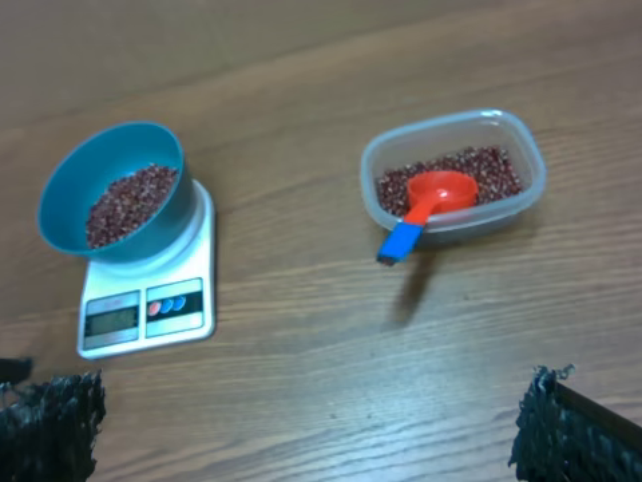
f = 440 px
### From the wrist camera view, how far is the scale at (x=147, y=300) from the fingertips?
Approximately 0.411 meters.

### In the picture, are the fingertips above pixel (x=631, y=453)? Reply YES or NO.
YES.

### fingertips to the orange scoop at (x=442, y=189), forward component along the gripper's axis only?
Approximately 0.329 meters.

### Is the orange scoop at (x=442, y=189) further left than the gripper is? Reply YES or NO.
NO.

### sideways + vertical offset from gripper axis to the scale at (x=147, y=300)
0.181 meters to the left and 0.181 meters down.

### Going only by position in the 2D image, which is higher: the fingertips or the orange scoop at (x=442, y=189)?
The orange scoop at (x=442, y=189).

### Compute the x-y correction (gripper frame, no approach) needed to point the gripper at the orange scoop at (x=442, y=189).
0.120 meters to the right and 0.059 meters down.

